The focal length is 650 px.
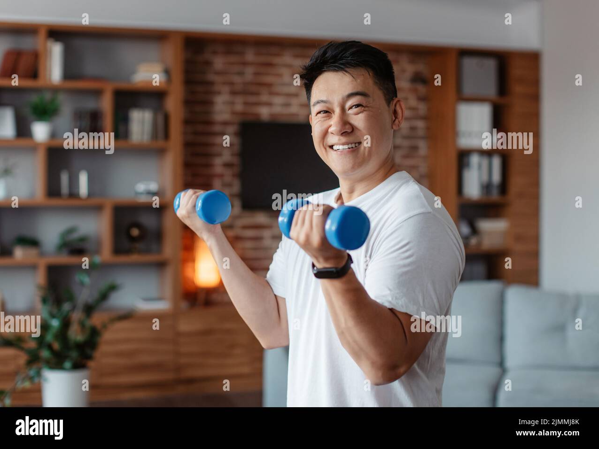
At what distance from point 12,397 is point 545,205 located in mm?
3273

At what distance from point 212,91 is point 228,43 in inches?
11.9

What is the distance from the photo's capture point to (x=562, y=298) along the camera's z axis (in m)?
2.87

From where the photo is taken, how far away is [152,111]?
3.70 meters

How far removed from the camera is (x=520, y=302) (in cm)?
291

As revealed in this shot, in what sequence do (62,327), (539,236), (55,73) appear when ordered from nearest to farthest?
(62,327) < (55,73) < (539,236)

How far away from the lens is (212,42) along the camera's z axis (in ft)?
12.7

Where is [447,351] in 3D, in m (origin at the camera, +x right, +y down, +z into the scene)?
(0.64, 0.55, 2.84)

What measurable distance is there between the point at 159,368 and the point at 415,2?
2559 mm

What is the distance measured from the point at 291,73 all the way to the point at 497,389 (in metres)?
2.25

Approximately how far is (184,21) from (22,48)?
904 millimetres

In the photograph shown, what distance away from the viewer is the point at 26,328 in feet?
11.1

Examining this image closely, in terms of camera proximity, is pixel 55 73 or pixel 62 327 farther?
pixel 55 73

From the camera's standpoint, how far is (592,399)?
2.46m

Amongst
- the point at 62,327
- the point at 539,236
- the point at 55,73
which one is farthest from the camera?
the point at 539,236

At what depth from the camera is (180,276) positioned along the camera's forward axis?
3.64 metres

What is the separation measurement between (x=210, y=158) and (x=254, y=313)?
2.93 metres

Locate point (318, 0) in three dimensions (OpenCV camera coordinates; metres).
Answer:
(0.12, -1.35, 3.91)

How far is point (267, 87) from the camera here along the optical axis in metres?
3.96

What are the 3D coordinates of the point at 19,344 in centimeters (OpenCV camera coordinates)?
(-126, 54, 293)

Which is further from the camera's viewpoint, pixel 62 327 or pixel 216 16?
pixel 216 16

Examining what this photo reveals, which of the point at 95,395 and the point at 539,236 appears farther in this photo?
the point at 539,236

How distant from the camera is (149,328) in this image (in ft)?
11.7
